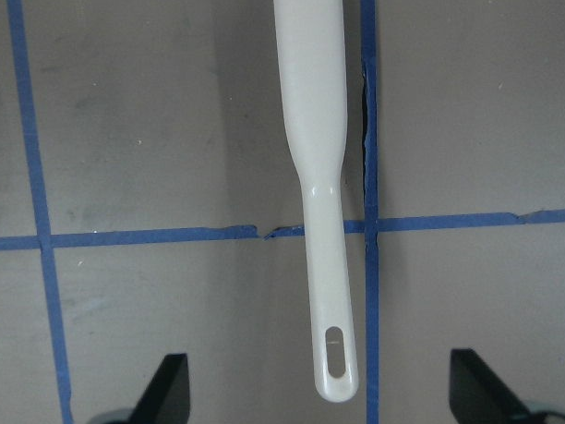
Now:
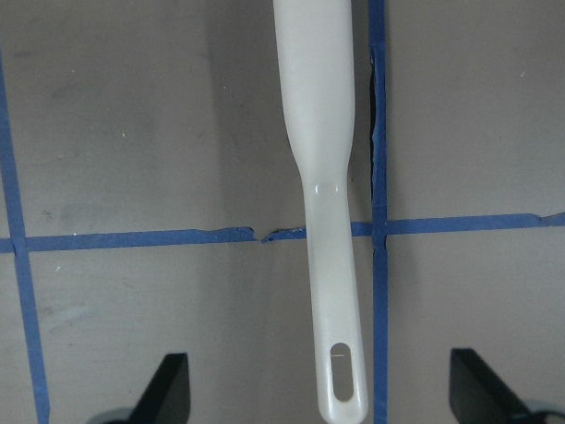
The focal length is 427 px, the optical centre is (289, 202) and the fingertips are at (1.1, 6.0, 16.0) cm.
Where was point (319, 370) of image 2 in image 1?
[315, 351]
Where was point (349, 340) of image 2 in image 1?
[342, 324]
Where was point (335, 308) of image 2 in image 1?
[329, 296]
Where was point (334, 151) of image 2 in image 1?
[329, 157]
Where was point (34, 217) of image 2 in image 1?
[59, 216]
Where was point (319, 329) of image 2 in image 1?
[315, 314]
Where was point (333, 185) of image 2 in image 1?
[328, 187]
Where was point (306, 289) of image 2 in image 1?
[304, 281]
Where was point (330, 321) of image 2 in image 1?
[325, 307]
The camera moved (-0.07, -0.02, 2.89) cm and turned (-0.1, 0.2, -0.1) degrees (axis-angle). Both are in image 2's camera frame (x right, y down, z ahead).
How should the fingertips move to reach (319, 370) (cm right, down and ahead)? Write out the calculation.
In image 1: (315, 351)
Lens distortion: small
Corrected for the turn = (315, 351) rotated by (0.1, -0.2, 0.1) degrees = (313, 350)
Shift in y = 350 − 370 = -20 px
Pixels from centre = 350 − 202 = 148 px
Depth = (focal length × move down − pixels from centre × move ahead) / shift = (427 × (-0.02) − 148 × 2.89) / (-20) = (-8.54 − 427.72) / (-20) = -436.26 / (-20) = 21.8 cm
Right of the camera = (x − centre x) × depth / focal length = (319 − 289) × 21.8 / 427 = 1.5 cm
Down from the camera = (y − centre y) × depth / focal length = (370 − 202) × 21.8 / 427 = 8.6 cm
Offset = (right, down, depth) − fingertips = (1.5, 8.6, 21.8) − (1.1, 6.0, 16.0) = (0.4, 2.6, 5.8) cm
If I closed now, would that point be between the fingertips? no
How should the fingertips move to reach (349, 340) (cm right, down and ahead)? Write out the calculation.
In image 1: (342, 324)
Lens distortion: small
Corrected for the turn = (342, 324) rotated by (0.1, -0.2, 0.1) degrees = (340, 323)
Shift in y = 323 − 340 = -17 px
Pixels from centre = 323 − 202 = 121 px
Depth = (focal length × move down − pixels from centre × move ahead) / shift = (427 × (-0.02) − 121 × 2.89) / (-17) = (-8.54 − 349.69) / (-17) = -358.23 / (-17) = 21.1 cm
Right of the camera = (x − centre x) × depth / focal length = (349 − 289) × 21.1 / 427 = 3.0 cm
Down from the camera = (y − centre y) × depth / focal length = (340 − 202) × 21.1 / 427 = 6.8 cm
Offset = (right, down, depth) − fingertips = (3.0, 6.8, 21.1) − (1.1, 6.0, 16.0) = (1.9, 0.8, 5.1) cm
If I closed now, would that point be between the fingertips? no
